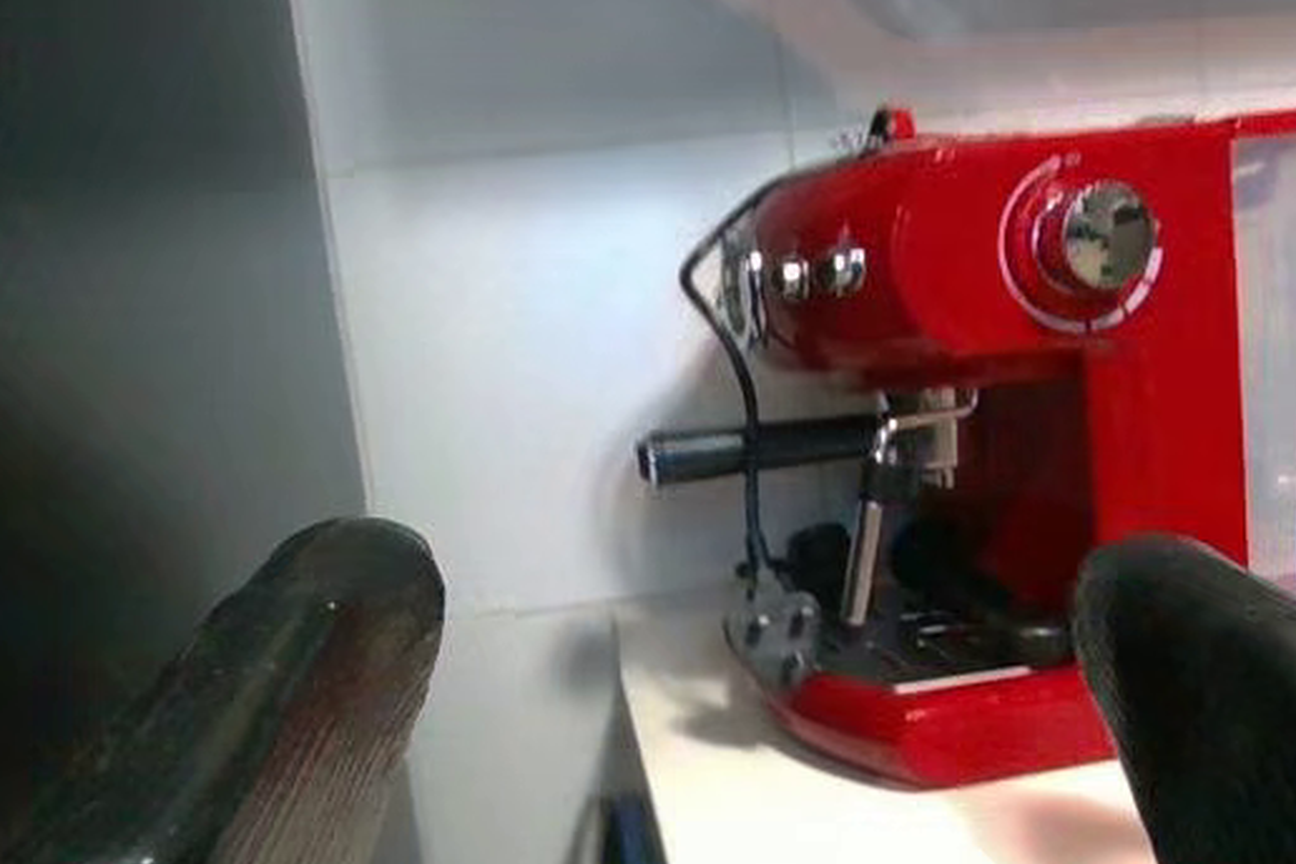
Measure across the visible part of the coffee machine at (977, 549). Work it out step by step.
Real size ≈ 26.8 cm
Endpoints: (976, 780), (980, 137)
Size in pixels = √((980 − 976)² + (780 − 137)²) = 643 px
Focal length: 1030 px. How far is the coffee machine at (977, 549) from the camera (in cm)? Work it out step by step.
Distance from the camera = focal length × real size ÷ size in pixels = 1030 × 26.8 ÷ 643 = 42.9 cm
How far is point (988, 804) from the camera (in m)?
0.419
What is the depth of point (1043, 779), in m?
0.434
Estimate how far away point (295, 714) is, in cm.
6.8
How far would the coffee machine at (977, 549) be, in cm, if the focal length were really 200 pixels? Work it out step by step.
Distance from the camera = focal length × real size ÷ size in pixels = 200 × 26.8 ÷ 643 = 8.3 cm
